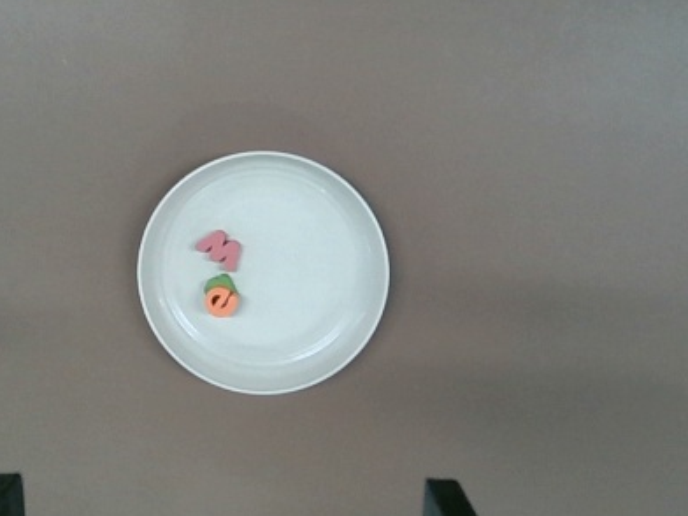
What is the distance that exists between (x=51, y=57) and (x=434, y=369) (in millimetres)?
401

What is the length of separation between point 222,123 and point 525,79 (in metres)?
0.239

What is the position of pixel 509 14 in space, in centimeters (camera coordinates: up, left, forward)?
(18.6, -12.5, 52.8)

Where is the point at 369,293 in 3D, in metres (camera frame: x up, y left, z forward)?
(-0.029, -0.019, 0.552)

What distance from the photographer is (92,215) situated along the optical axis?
53.4 centimetres

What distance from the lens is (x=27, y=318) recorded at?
54.8 centimetres

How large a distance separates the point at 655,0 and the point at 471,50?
0.143 metres

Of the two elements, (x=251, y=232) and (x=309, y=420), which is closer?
(x=251, y=232)

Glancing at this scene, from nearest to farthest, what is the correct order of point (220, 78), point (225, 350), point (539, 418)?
point (220, 78), point (225, 350), point (539, 418)

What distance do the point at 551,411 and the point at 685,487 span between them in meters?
0.143

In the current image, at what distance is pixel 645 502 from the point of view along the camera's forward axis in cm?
63.0

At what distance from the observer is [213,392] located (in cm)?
57.6

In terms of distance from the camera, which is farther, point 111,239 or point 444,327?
point 444,327

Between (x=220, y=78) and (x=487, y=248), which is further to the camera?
(x=487, y=248)

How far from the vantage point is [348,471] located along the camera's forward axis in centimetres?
60.1

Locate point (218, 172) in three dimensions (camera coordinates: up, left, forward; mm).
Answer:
(66, 98, 520)

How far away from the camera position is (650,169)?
565 mm

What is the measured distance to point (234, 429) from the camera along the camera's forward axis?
585 mm

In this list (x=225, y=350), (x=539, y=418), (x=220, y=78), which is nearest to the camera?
(x=220, y=78)

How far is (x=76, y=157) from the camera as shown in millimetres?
522

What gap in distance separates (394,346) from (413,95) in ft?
0.675

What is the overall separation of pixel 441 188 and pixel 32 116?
1.083 ft

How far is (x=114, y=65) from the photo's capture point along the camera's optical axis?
510mm
